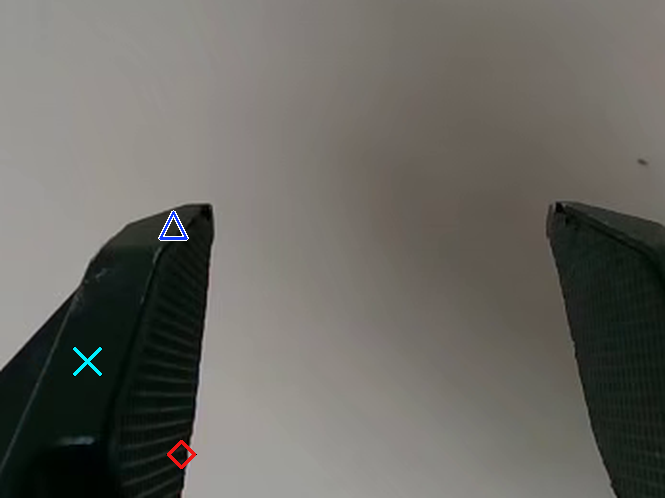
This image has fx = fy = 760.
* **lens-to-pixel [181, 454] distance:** 8.0 cm
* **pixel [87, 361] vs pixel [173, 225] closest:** pixel [87, 361]
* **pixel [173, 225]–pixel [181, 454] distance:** 2.5 cm
